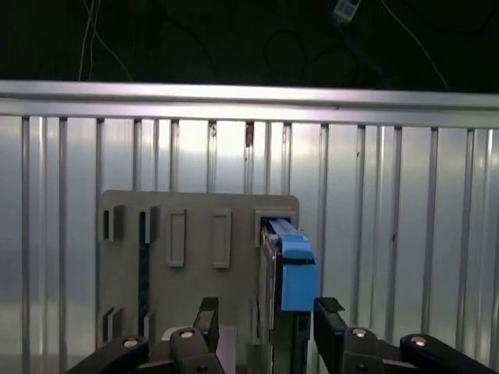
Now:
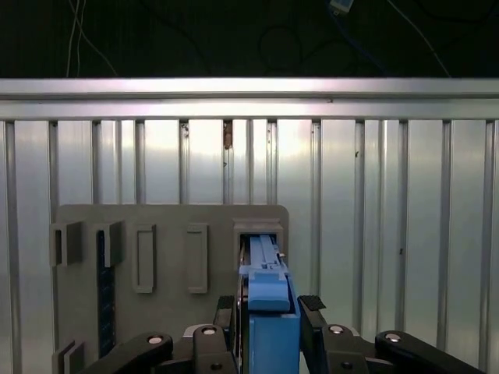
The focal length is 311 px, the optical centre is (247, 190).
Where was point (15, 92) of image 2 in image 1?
[69, 93]
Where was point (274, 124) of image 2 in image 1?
[289, 126]
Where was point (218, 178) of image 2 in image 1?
[240, 171]
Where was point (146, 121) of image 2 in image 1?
[180, 121]
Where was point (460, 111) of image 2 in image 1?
[447, 121]
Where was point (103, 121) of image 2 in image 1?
[143, 120]
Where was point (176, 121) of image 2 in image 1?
[206, 121]
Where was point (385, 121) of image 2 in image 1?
[382, 127]
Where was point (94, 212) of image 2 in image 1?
[134, 197]
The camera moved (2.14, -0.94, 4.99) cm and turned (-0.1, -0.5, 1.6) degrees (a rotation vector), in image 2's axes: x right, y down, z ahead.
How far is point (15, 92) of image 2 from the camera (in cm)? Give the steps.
In image 1: (69, 93)
Lens distortion: small
Corrected for the turn = (69, 93) rotated by (0.1, 0.5, -1.6) degrees = (70, 98)
Disparity in x = 70 − 15 = 55 px
Pixels from centre = 70 − 247 = -177 px
Depth = (focal length × move right − pixels from centre × move ahead) / disparity = (311 × 2.14 − (-177) × 4.99) / 55 = (665.54 − (-883.23)) / 55 = 1548.77 / 55 = 28.2 cm
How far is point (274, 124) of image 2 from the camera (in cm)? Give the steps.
In image 1: (289, 126)
Lens distortion: small
Corrected for the turn = (289, 126) rotated by (0.1, 0.5, -1.6) degrees = (290, 124)
Disparity in x = 290 − 274 = 16 px
Pixels from centre = 290 − 247 = 43 px
Depth = (focal length × move right − pixels from centre × move ahead) / disparity = (311 × 2.14 − 43 × 4.99) / 16 = (665.54 − 214.57) / 16 = 450.97 / 16 = 28.2 cm
